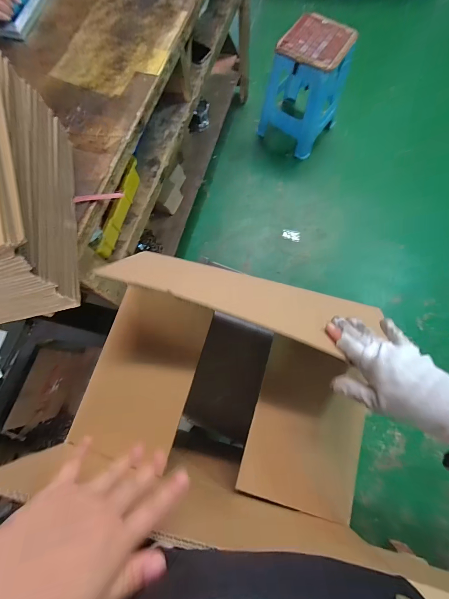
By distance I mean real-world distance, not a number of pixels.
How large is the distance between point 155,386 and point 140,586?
0.758 ft

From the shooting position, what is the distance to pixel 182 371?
426 mm

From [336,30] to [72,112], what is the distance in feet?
4.107

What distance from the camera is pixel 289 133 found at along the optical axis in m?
1.469

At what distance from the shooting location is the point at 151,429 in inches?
15.18

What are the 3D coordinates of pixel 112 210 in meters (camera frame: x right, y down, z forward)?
(-0.320, -0.254, 0.771)

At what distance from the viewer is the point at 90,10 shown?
0.798m

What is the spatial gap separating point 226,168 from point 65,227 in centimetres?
118.2

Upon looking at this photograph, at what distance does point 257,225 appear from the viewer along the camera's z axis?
1417 mm

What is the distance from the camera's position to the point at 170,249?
1271 millimetres

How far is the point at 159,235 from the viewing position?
1.233 m

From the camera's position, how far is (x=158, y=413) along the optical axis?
0.397 meters

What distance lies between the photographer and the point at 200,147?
129.6cm

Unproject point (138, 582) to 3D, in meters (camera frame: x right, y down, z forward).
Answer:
(-0.062, 0.202, 0.193)

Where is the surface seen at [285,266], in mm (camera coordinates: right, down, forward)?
(308, -164, 1361)

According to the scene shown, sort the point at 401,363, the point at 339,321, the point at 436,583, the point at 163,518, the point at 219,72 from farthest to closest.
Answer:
the point at 219,72, the point at 436,583, the point at 339,321, the point at 401,363, the point at 163,518

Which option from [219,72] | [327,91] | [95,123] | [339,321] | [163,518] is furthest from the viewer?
[219,72]

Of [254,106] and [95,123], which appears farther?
[254,106]

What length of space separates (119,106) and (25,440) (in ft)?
3.125

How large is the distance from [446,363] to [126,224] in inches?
55.42

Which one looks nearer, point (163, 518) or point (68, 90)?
point (163, 518)

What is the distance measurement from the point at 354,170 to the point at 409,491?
5.243ft

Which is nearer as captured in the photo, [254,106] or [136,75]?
[136,75]
